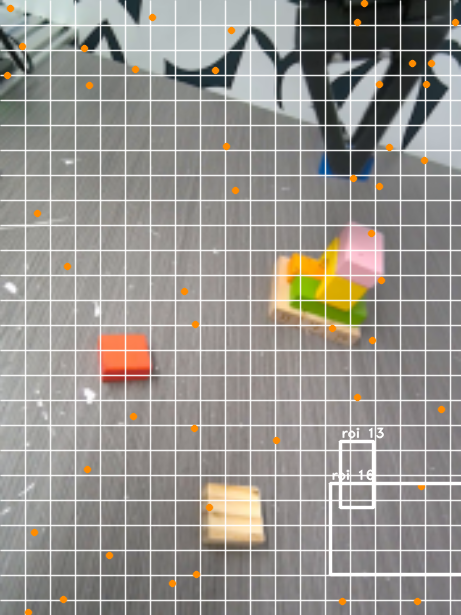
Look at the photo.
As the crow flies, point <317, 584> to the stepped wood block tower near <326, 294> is 203 millimetres.
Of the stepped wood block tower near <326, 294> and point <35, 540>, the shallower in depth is point <35, 540>.
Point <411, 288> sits 438 millimetres from the camera.
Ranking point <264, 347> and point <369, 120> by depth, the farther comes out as point <264, 347>.
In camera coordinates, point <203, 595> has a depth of 172 millimetres.
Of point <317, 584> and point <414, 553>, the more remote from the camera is point <414, 553>.
